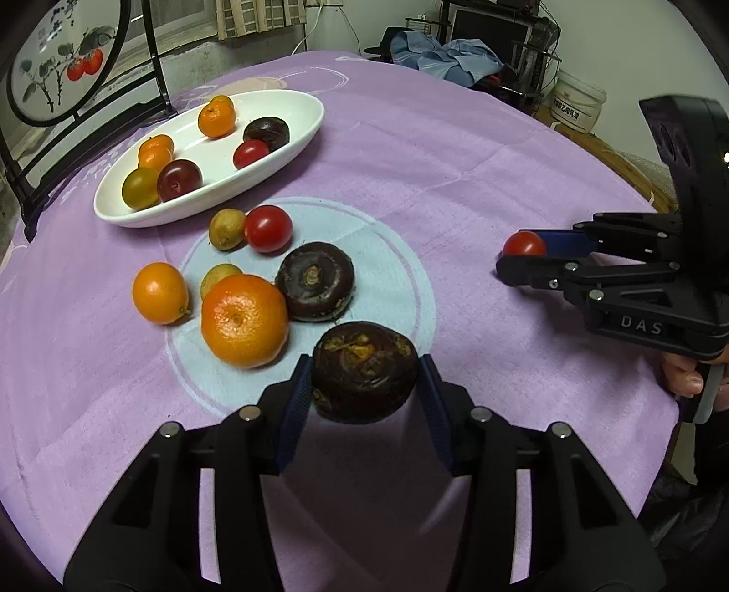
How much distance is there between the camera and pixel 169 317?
0.13m

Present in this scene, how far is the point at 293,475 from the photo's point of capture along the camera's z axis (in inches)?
3.91

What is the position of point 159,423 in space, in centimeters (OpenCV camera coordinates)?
(-10.8, 7.1, 10.5)

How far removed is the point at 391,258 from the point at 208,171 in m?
0.19

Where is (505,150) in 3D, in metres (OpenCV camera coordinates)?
(0.152, -0.150, 0.248)

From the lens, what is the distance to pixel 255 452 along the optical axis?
62mm

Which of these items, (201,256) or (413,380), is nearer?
(413,380)

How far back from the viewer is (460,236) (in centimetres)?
17.8

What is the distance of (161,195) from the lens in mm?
161

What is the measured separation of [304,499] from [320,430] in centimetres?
3.4

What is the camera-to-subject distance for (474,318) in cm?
14.5

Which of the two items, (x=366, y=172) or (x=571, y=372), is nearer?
(x=571, y=372)

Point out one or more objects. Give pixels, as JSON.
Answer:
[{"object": "round painted screen", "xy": [59, 59]}]

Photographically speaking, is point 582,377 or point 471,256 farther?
point 471,256

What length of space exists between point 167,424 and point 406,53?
1.30 meters

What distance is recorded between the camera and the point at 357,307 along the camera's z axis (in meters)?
0.15

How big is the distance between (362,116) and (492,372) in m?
0.30

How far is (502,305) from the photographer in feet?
0.49
